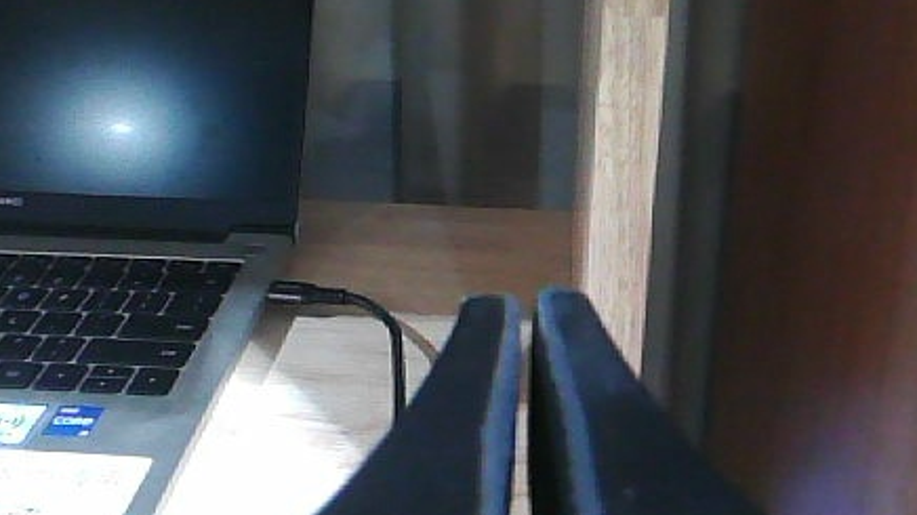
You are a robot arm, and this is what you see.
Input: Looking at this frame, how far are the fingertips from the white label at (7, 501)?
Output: About 31.6 centimeters
